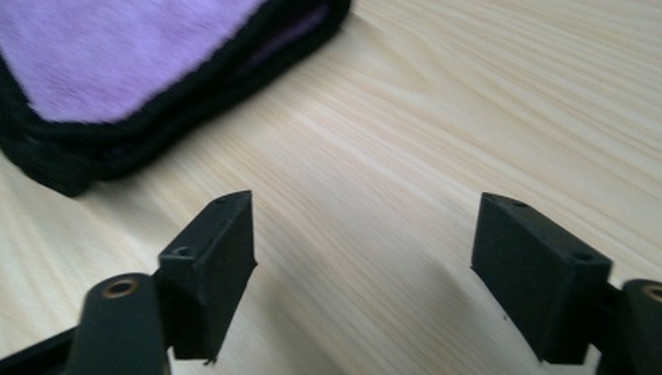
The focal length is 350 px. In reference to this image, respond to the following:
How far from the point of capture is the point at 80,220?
125 mm

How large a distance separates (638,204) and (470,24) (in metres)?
0.11

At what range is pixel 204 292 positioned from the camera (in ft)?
0.21

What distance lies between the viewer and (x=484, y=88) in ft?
0.51

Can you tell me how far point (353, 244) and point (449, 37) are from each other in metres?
0.12

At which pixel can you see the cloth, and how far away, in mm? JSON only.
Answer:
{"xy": [127, 50], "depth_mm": 153}

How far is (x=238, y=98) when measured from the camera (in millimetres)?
151

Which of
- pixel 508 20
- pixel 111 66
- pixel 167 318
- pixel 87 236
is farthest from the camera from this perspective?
pixel 508 20

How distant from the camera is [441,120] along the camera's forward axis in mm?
148

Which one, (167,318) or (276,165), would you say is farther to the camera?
(276,165)

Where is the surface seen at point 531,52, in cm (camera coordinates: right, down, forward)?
(9.8, -6.6, 16.9)

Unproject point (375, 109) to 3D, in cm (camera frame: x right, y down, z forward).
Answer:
(1.9, -3.4, 15.1)

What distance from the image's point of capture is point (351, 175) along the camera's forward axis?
134 millimetres

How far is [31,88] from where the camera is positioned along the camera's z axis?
13.8 centimetres

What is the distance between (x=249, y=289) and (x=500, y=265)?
7.5 centimetres

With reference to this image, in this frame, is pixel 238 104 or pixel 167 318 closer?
pixel 167 318

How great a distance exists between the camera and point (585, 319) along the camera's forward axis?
0.07 m

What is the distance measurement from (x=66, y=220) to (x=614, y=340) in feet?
0.53
